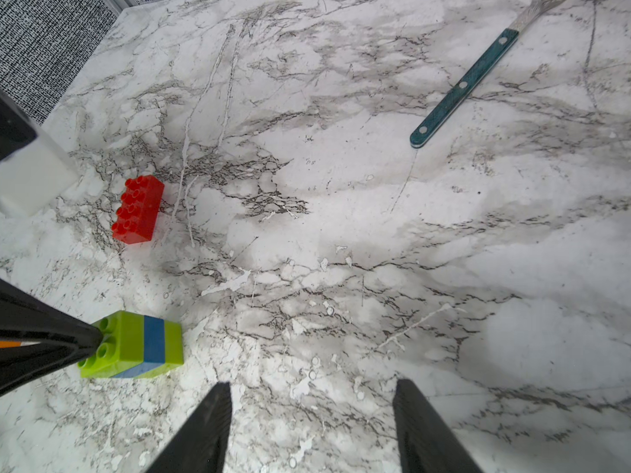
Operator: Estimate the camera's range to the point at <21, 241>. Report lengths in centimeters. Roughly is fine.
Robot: In this image, the depth of the point at <21, 241> is roughly 38 cm.
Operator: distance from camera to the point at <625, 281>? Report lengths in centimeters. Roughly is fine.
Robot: From where the picture was taken, the point at <625, 281> is about 16 cm away.
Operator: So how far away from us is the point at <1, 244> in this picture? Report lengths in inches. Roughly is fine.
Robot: The camera sees the point at <1, 244> at a depth of 15 in.
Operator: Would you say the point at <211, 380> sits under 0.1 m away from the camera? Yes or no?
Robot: no
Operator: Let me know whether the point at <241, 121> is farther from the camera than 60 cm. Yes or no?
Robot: no
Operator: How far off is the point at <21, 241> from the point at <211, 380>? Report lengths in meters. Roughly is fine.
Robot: A string stretched from the point at <211, 380> to the point at <21, 241> would measure 0.37 m.
